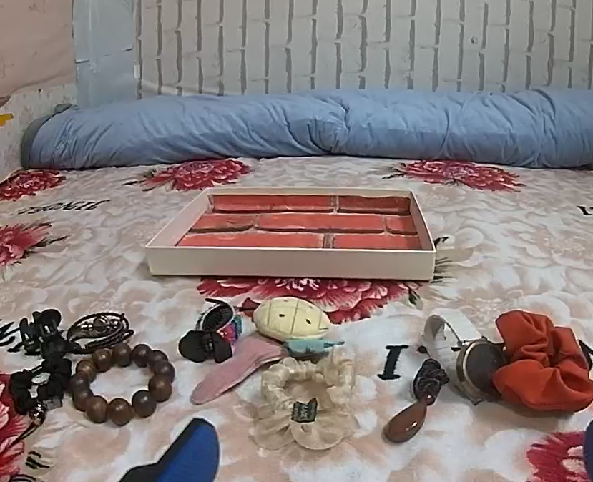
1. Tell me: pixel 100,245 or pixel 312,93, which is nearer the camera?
Pixel 100,245.
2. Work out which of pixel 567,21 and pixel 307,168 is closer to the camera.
Pixel 307,168.
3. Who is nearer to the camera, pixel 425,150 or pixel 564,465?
Pixel 564,465.
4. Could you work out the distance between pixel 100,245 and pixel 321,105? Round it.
Roughly 27 inches.
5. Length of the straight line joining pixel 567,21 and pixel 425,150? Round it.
Roughly 33 inches.
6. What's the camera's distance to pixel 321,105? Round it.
Roughly 43 inches.
